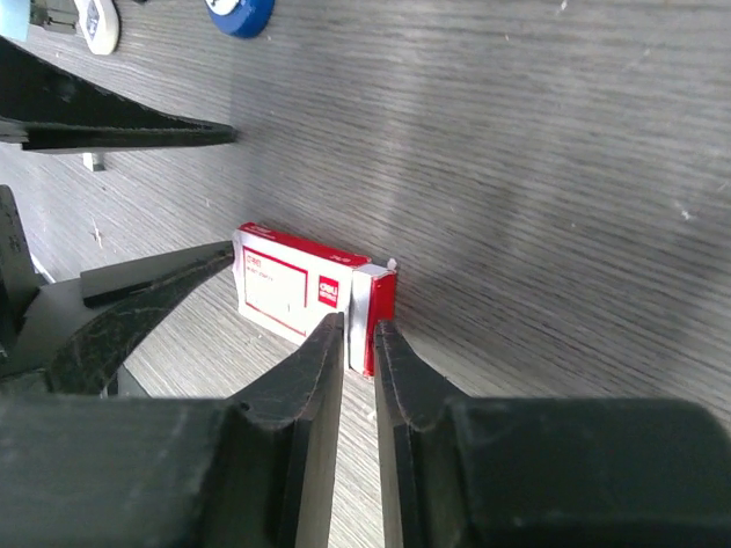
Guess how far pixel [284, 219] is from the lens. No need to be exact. 0.18 m
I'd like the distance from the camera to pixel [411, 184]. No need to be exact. 0.14 m
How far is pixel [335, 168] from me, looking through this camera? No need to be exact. 0.16 m
